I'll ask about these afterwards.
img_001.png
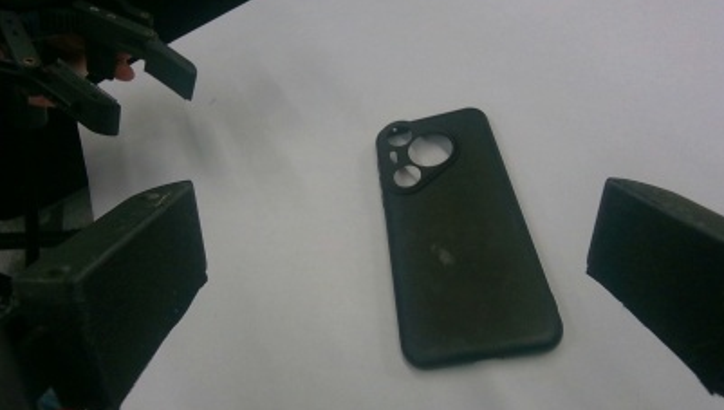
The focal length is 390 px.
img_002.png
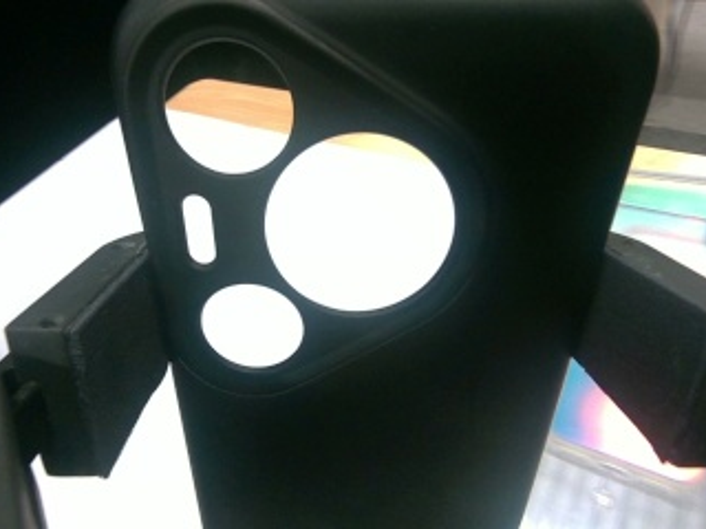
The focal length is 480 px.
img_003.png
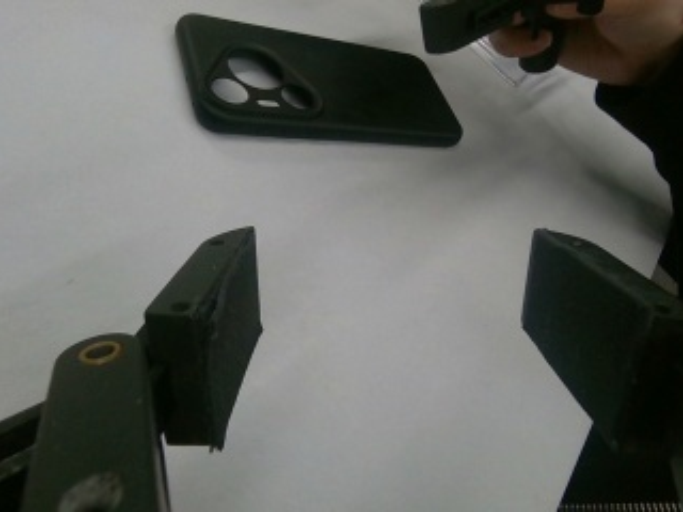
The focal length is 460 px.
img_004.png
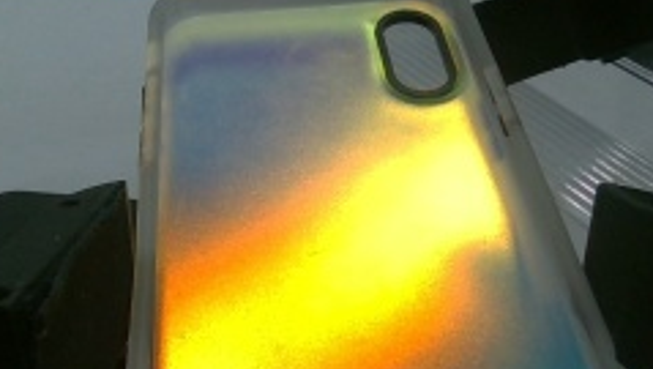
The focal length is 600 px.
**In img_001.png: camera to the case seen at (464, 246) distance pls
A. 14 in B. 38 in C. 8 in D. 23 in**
C

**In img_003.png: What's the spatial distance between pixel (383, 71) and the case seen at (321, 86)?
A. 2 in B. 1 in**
A

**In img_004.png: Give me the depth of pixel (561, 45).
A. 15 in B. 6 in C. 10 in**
B

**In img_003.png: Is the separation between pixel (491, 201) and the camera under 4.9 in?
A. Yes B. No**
B

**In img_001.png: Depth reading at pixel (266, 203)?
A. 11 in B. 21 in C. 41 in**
A

